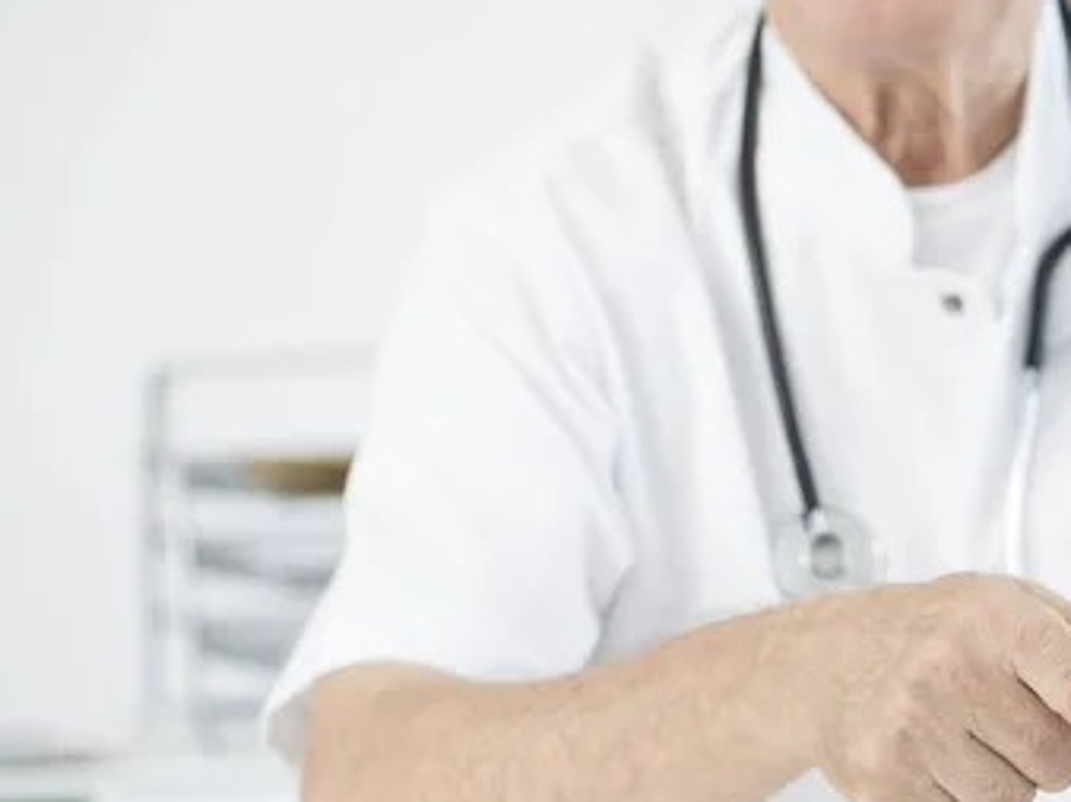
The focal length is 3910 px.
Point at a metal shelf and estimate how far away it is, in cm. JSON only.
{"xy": [239, 524], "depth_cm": 308.7}
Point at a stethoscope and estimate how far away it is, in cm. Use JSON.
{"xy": [841, 534], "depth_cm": 176.2}
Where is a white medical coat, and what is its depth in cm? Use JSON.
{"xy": [904, 394], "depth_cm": 180.5}
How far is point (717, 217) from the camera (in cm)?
182.1
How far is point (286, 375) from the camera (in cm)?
330.1
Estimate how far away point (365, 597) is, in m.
1.682
